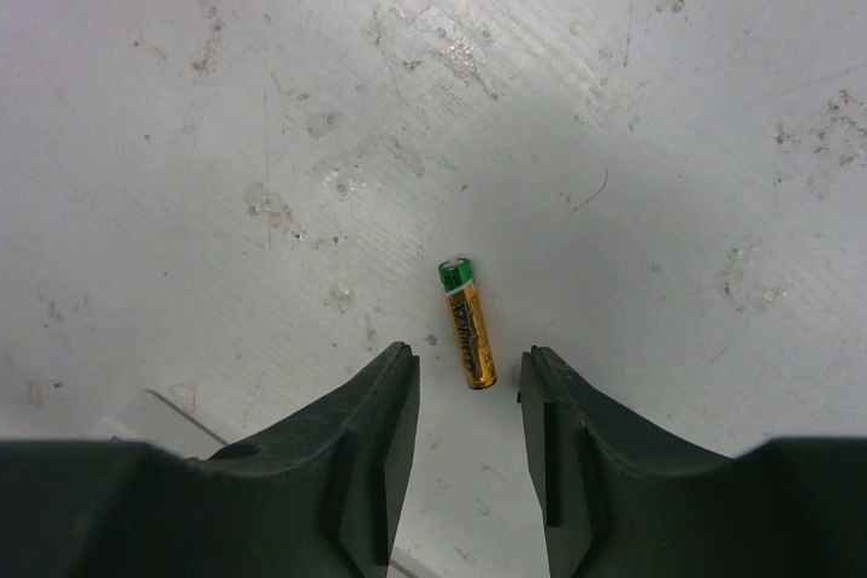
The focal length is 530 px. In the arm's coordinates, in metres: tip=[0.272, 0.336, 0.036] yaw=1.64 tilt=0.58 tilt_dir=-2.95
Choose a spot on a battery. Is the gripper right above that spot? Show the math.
Battery: at (467, 323)
Spot straight below the gripper: (473, 329)
Offset right in the picture ≈ -0.002 m
Offset up in the picture ≈ 0.002 m
Picture right, in the arm's axes = (cos(yaw), sin(yaw)) = (cos(1.64), sin(1.64)) = (-0.069, 0.998)
Picture up, in the arm's axes = (-sin(yaw), cos(yaw)) = (-0.998, -0.069)
Move = offset right × picture right + offset up × picture up = -0.002 × (-0.069, 0.998) + 0.002 × (-0.998, -0.069) = (-0.002, -0.002) m
Target = tip + move = (0.272, 0.336) + (-0.002, -0.002) = (0.270, 0.334) m
Length of the move = √((-0.002)² + (-0.002)²) = 0.003 m
Lined up (within 0.02 m)? 0.003 < 0.02, so yes
